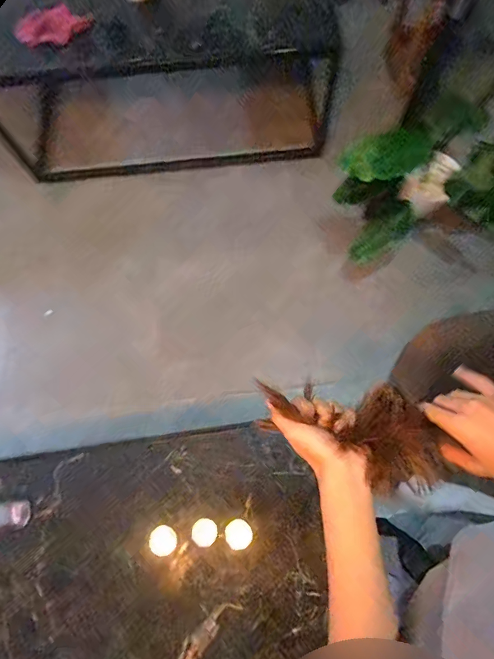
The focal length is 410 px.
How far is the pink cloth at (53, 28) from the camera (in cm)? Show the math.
Edge pixels: (14, 36), (93, 17)
Real span ≈ 27.0 cm
Span in the image = √((93 − 14)² + (36 − 17)²) = 81 px
Depth = focal length × real span ÷ span in the image = 410 × 27.0 ÷ 81 = 136.7 cm
